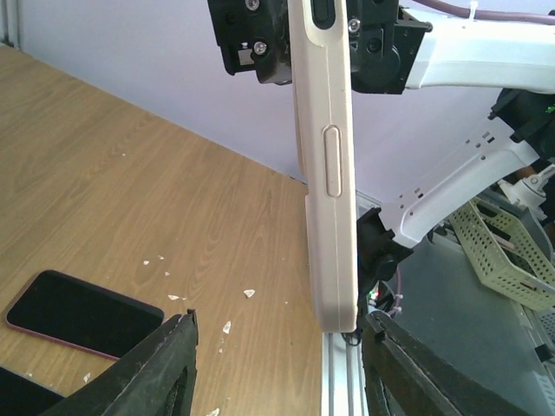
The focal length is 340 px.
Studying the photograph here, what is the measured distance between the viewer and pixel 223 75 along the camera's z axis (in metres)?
0.69

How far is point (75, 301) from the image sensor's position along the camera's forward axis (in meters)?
0.37

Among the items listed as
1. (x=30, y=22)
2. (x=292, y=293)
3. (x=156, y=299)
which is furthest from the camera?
(x=30, y=22)

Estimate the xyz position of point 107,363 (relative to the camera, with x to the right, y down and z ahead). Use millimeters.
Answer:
(-177, 159, 353)

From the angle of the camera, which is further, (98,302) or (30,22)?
(30,22)

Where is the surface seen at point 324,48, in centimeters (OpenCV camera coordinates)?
(1.1, -3.8, 7.9)

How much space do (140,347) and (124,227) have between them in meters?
0.45

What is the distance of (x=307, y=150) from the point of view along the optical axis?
0.09 metres

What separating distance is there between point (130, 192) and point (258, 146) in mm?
341

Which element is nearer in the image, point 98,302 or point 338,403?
point 98,302

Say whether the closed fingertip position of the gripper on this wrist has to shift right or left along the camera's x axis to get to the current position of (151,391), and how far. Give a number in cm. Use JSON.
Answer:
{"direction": "left", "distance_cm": 2.6}

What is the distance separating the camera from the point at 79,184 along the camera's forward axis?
0.49 m

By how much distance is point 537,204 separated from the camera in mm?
1179

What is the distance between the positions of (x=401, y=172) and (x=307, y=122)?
2.515ft

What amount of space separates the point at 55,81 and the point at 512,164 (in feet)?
2.49

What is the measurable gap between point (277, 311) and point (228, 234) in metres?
0.15

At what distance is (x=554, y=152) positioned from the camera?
1.210ft

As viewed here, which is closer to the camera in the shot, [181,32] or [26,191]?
[26,191]

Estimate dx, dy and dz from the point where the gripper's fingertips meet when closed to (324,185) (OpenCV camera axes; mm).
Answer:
(12, -41, -8)

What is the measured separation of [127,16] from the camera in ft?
2.10

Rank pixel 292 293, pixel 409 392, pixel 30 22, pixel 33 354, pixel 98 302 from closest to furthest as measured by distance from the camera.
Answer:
pixel 409 392 < pixel 33 354 < pixel 98 302 < pixel 292 293 < pixel 30 22

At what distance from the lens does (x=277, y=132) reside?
0.76m

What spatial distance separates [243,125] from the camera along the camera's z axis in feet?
2.48

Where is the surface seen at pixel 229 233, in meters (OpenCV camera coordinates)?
(-0.077, 0.036, 0.560)

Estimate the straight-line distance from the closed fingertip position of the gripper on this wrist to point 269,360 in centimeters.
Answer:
37.5

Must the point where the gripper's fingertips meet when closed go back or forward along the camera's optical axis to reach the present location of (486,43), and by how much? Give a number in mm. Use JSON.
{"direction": "forward", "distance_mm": 198}

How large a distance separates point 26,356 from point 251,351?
0.782ft
